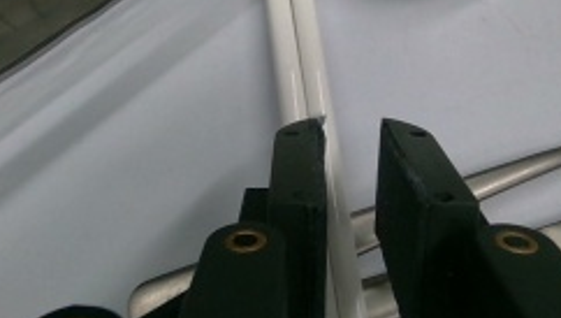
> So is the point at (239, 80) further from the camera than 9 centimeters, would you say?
yep
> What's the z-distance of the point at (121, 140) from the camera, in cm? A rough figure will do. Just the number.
14
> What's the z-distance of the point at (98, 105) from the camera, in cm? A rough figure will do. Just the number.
14
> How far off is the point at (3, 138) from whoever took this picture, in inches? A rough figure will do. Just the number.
5
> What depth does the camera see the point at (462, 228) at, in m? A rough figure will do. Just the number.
0.07
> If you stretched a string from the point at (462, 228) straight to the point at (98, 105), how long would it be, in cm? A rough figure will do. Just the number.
11
